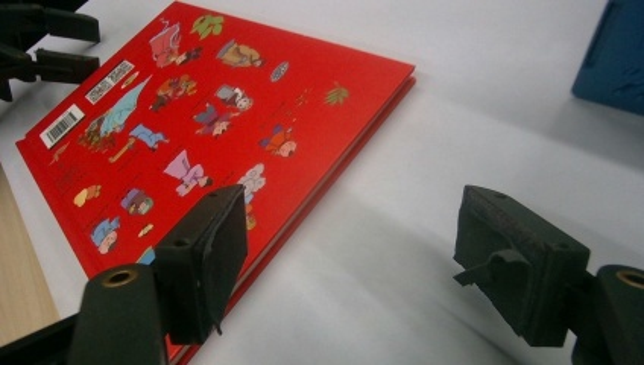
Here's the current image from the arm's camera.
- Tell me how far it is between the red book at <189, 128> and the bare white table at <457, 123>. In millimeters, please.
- 145mm
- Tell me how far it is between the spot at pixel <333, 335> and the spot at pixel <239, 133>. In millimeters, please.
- 110mm
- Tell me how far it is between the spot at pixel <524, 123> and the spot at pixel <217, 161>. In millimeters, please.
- 142mm
